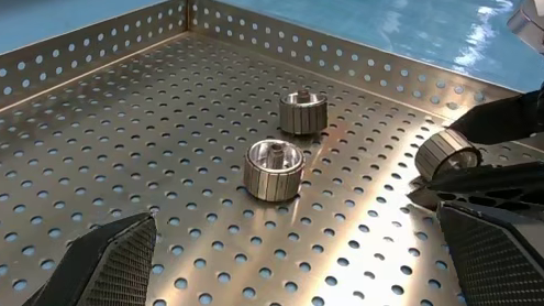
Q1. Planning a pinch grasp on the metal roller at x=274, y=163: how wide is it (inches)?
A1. ~1.3 inches

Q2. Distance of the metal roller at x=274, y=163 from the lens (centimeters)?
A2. ~26.0 centimeters

